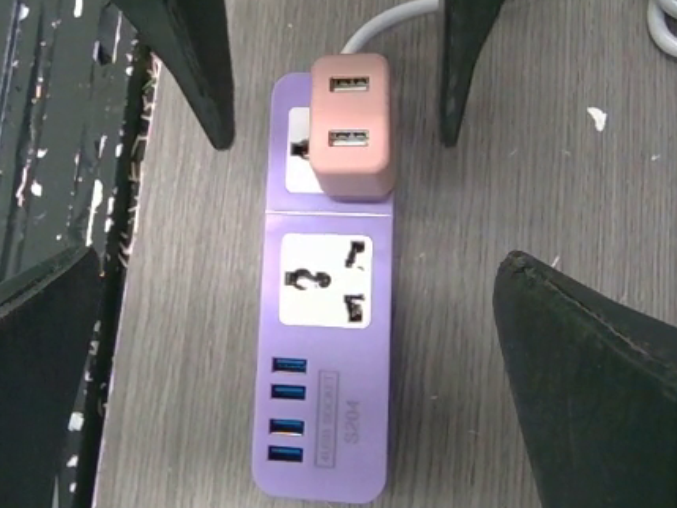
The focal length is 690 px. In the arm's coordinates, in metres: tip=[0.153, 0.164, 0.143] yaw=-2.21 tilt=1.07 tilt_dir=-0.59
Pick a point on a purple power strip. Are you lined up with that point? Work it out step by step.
Purple power strip: pixel (324, 333)
Spot straight below the gripper: (317, 286)
Gap right in the image: about 0.003 m
Gap up in the image: about -0.018 m
Image right, in the arm's axes = (cos(yaw), sin(yaw)) = (cos(-2.21), sin(-2.21)) = (-0.597, -0.803)
Image up, in the arm's axes = (-sin(yaw), cos(yaw)) = (0.803, -0.597)
Move = gap right * image right + gap up * image up = 0.003 * (-0.597, -0.803) + (-0.018) * (0.803, -0.597) = (-0.016, 0.008) m
Goal = tip + move = (0.153, 0.164) + (-0.016, 0.008) = (0.137, 0.172) m
Distance to move = sqrt((-0.016)^2 + 0.008^2) = 0.018 m
Lined up (within 0.02 m)? 0.018 < 0.02, so yes
